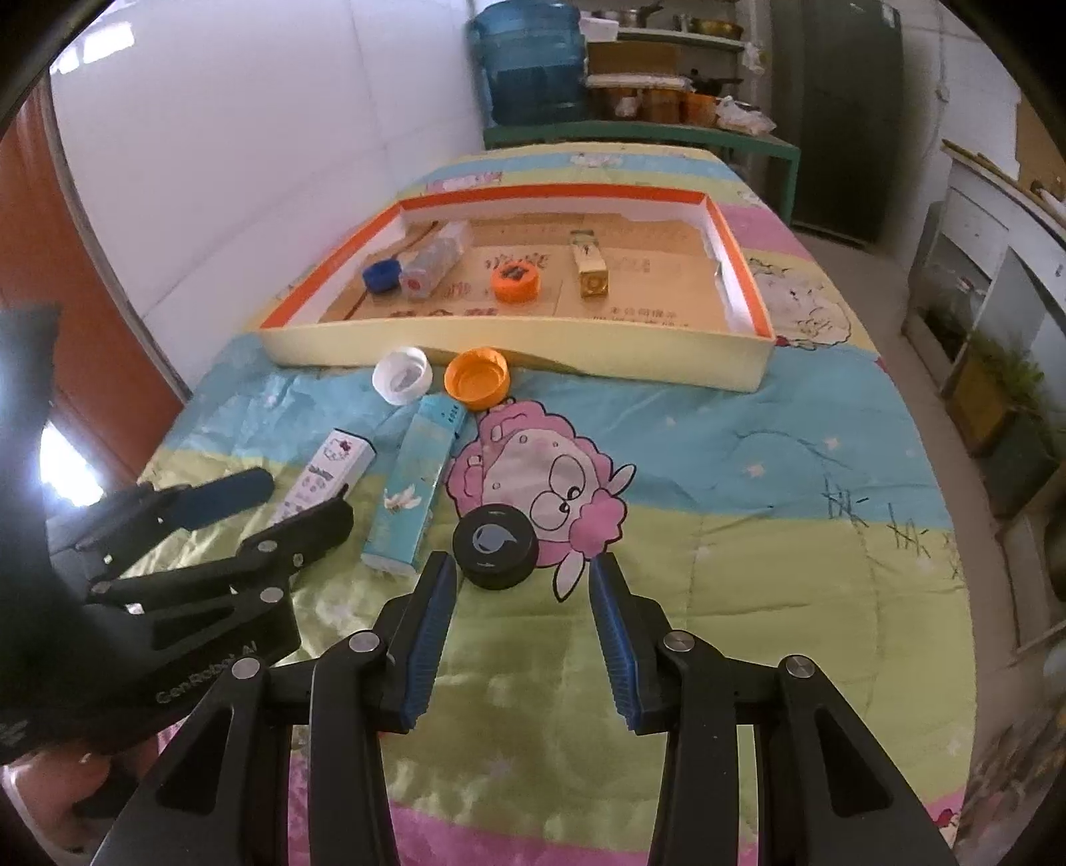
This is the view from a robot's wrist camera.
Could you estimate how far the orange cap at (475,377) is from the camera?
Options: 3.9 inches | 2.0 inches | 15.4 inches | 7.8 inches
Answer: 7.8 inches
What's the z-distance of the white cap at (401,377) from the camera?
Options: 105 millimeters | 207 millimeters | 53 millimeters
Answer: 207 millimeters
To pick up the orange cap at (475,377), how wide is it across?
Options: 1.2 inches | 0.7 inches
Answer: 1.2 inches
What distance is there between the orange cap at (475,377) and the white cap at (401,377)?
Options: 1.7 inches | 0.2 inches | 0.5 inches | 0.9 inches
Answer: 1.7 inches
